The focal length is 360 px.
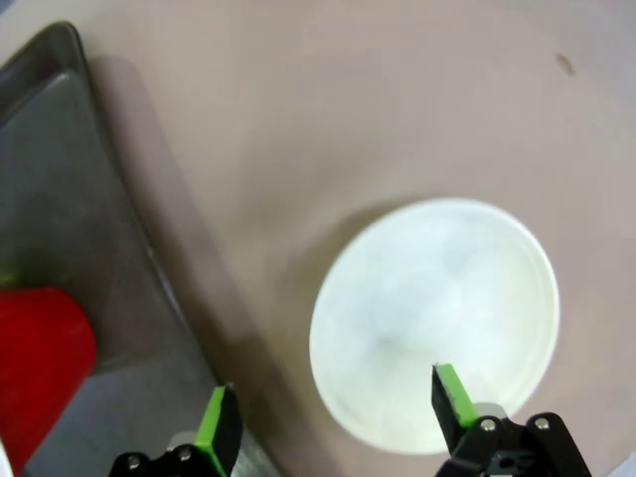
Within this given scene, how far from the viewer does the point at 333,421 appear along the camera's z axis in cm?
19.4

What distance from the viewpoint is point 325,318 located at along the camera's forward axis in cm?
13.3

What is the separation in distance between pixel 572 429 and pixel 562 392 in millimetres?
48

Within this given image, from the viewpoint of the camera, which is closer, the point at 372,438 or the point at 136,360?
the point at 372,438

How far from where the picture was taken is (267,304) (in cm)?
18.4

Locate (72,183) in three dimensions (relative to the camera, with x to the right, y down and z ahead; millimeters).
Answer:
(-140, -35, 170)

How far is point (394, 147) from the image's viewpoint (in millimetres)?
173

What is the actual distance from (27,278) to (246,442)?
6.86 inches

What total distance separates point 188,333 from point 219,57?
0.483ft

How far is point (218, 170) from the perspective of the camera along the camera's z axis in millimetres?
174

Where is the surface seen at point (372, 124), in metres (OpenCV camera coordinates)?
(0.027, -0.059, 0.171)

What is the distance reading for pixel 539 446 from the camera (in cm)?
7.2

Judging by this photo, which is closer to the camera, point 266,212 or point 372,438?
point 372,438

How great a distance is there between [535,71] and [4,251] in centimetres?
35.2

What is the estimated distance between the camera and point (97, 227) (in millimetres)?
174

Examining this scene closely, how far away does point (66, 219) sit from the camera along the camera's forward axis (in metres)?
0.173

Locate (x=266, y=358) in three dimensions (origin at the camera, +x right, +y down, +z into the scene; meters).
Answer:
(-0.027, 0.062, 0.188)

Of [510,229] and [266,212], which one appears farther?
[266,212]

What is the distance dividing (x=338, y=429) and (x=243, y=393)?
60 mm

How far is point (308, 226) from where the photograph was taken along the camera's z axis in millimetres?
178

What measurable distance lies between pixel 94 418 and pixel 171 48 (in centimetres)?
23.7
